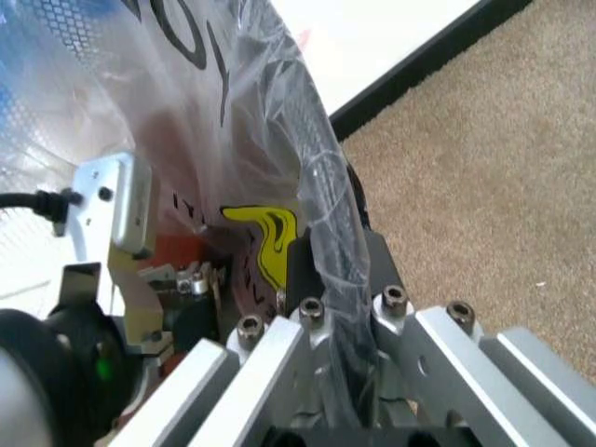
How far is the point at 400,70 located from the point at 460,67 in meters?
0.099

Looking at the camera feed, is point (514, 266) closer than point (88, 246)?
No

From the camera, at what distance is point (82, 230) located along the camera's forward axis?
155 mm

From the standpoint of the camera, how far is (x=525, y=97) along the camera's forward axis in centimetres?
43.5

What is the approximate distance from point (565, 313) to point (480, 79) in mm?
285

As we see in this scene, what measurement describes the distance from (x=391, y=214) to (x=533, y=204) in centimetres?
17.7

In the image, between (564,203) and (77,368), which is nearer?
(77,368)

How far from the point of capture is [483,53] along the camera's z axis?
0.486 m

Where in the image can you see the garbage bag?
[279,120]

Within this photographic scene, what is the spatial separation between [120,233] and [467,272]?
394mm

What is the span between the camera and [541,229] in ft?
1.216

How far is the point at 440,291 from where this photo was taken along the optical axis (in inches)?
15.56

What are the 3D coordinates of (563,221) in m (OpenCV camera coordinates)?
(0.327, -0.004, 0.364)

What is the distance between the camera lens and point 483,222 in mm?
401

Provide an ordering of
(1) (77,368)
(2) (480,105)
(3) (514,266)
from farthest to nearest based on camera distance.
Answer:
(2) (480,105) → (3) (514,266) → (1) (77,368)

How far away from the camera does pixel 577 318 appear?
32.8cm

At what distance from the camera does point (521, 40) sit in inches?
18.34

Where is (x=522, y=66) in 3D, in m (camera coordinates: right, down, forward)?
(0.344, -0.181, 0.451)
